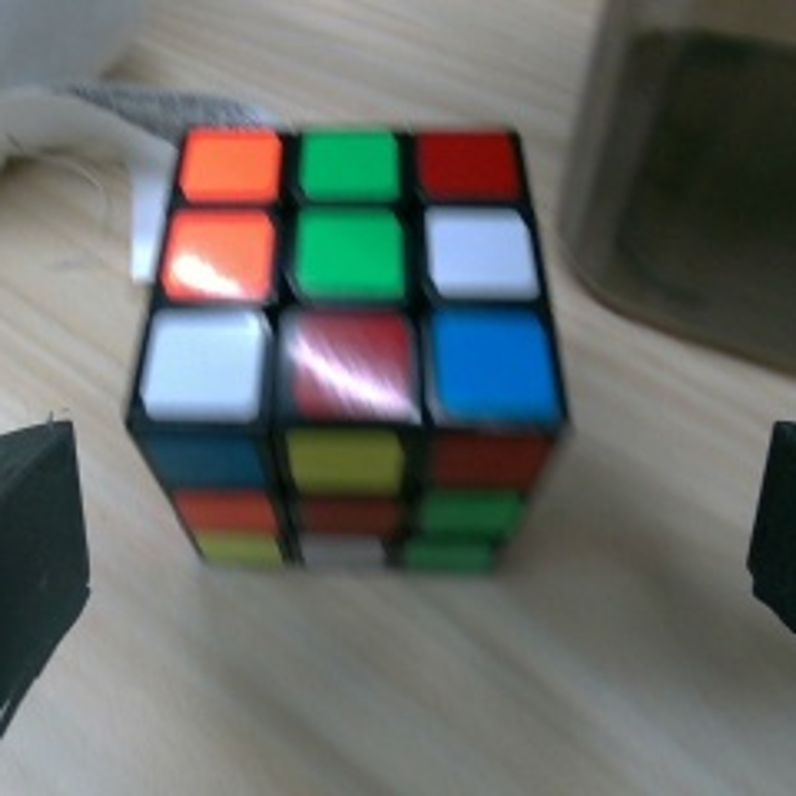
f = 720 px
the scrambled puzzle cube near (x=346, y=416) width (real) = 5 cm
